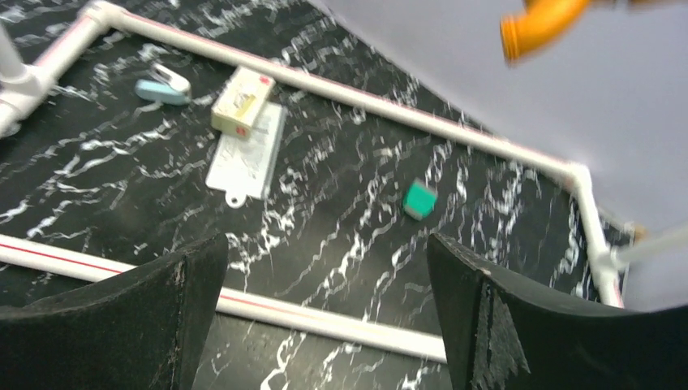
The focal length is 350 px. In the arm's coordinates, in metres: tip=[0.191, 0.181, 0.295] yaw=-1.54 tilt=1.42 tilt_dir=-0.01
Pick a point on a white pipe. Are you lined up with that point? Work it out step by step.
White pipe: at (24, 253)
Where the gripper would land if it went straight down: (270, 345)
Offset right in the picture ≈ -0.257 m
Offset up in the picture ≈ 0.076 m
Picture right, in the arm's axes = (cos(yaw), sin(yaw)) = (cos(-1.54), sin(-1.54)) = (0.031, -1.000)
Picture up, in the arm's axes = (-sin(yaw), cos(yaw)) = (1.000, 0.031)
Move = offset right · picture right + offset up · picture up = -0.257 · (0.031, -1.000) + 0.076 · (1.000, 0.031) = (0.068, 0.259) m
Target = tip + move = (0.191, 0.181) + (0.068, 0.259) = (0.259, 0.440) m
Length of the move = √(0.068² + 0.259²) = 0.268 m
Lined up (within 0.02 m)? 0.268 ≥ 0.02, so no
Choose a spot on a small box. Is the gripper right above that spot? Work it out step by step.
Small box: at (237, 107)
Where the gripper would land if it went straight down: (270, 345)
Offset right in the picture ≈ -0.079 m
Offset up in the picture ≈ 0.298 m
Picture right, in the arm's axes = (cos(yaw), sin(yaw)) = (cos(-1.54), sin(-1.54)) = (0.031, -1.000)
Picture up, in the arm's axes = (-sin(yaw), cos(yaw)) = (1.000, 0.031)
Move = offset right · picture right + offset up · picture up = -0.079 · (0.031, -1.000) + 0.298 · (1.000, 0.031) = (0.296, 0.088) m
Target = tip + move = (0.191, 0.181) + (0.296, 0.088) = (0.487, 0.269) m
Length of the move = √(0.296² + 0.088²) = 0.309 m
Lined up (within 0.02 m)? 0.309 ≥ 0.02, so no
